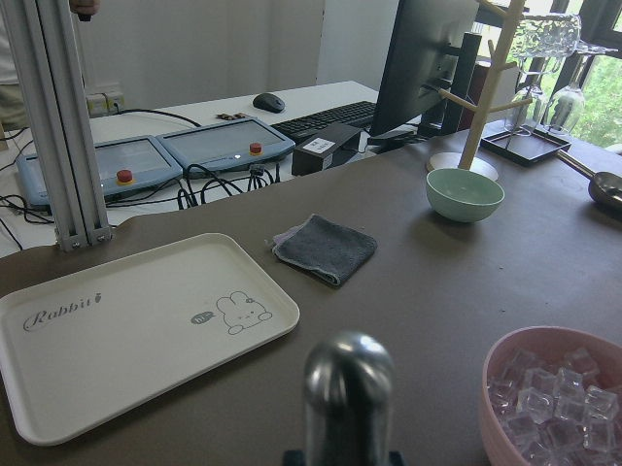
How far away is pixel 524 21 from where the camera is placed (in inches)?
31.28

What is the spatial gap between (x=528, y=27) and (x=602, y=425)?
68.2 centimetres

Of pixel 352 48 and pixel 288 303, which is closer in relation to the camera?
pixel 288 303

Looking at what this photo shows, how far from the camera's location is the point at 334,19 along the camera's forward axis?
2.31 metres

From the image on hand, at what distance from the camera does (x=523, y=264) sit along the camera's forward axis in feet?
2.33

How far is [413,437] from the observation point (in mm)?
445

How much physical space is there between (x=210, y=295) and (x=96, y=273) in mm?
151

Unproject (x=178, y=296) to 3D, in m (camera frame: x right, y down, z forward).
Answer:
(-0.168, 0.077, 0.571)

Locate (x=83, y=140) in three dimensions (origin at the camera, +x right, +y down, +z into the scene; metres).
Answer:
(-0.281, -0.117, 0.555)

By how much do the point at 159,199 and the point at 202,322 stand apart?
1.518ft

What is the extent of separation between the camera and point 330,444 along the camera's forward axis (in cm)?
13.4

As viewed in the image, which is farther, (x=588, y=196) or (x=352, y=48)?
(x=352, y=48)

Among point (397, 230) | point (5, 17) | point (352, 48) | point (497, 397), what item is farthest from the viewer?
point (352, 48)

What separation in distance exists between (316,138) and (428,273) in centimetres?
57.3

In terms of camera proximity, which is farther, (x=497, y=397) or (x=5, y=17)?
(x=5, y=17)

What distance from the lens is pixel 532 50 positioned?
81.5 centimetres

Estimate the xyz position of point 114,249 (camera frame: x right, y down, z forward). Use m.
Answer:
(-0.276, 0.019, 0.633)

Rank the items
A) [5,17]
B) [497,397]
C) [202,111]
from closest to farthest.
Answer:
[497,397], [5,17], [202,111]

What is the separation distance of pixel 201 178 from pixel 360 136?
0.44 meters

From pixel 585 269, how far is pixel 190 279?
604mm

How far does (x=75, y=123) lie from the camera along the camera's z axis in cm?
54.0

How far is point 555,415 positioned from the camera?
402 mm

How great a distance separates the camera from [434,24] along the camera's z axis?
3.237 ft
